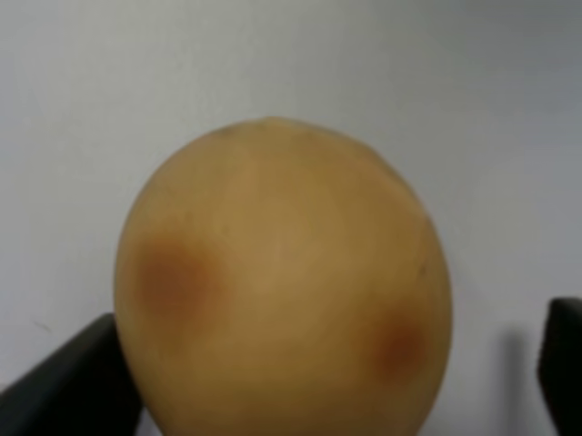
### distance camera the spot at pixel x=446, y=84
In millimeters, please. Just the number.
134

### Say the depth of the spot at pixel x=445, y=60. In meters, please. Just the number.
0.134

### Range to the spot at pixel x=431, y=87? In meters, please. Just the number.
0.134

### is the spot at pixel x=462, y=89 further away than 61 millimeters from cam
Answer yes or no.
yes

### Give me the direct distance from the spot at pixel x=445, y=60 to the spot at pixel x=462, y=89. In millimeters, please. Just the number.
8

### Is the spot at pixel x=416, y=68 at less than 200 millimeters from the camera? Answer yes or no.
yes

